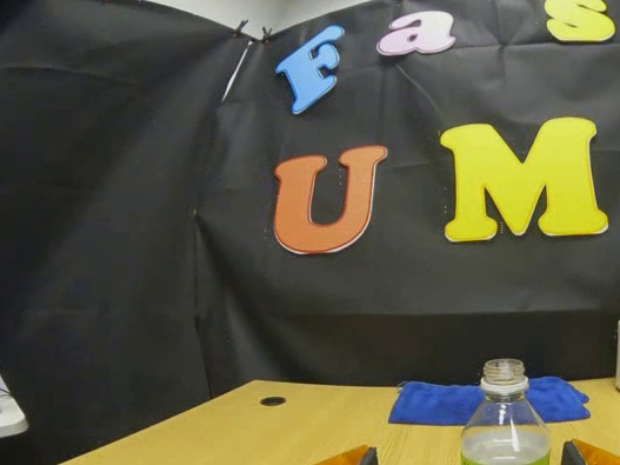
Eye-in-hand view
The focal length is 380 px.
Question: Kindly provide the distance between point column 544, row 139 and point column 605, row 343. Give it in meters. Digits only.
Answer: 0.497

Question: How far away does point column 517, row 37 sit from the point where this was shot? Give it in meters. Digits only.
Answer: 0.728

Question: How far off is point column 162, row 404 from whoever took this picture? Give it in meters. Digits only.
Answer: 0.791

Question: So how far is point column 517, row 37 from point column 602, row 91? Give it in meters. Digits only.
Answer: 0.281

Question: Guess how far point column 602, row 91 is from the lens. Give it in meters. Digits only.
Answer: 0.591

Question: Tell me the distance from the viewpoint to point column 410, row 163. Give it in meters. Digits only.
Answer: 0.799

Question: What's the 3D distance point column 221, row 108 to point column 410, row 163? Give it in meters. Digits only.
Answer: 0.682

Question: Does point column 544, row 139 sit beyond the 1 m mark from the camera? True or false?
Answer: False.

